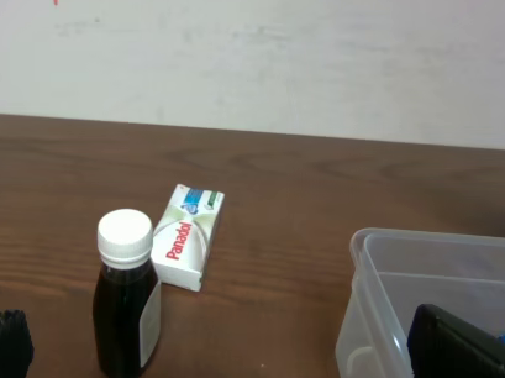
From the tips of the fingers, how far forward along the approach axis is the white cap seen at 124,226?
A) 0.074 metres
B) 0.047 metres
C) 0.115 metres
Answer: C
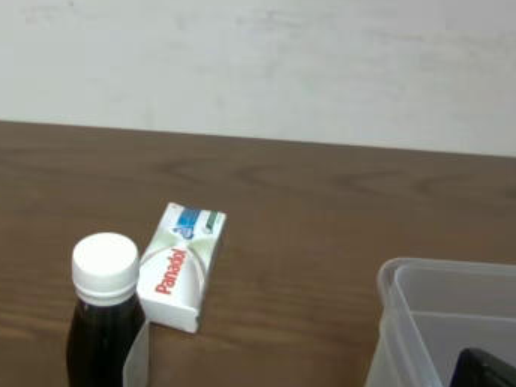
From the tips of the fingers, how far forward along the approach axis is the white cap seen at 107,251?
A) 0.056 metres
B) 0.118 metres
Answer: B
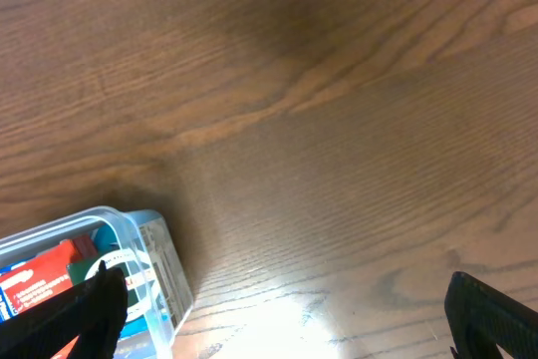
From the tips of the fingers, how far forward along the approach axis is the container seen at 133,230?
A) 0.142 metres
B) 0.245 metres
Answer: A
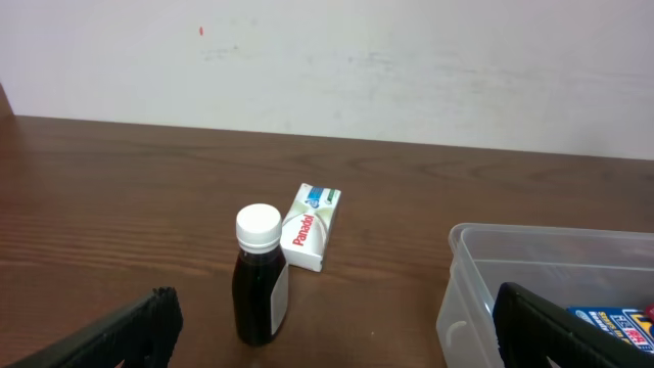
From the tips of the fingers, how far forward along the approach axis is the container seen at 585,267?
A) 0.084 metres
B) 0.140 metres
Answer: B
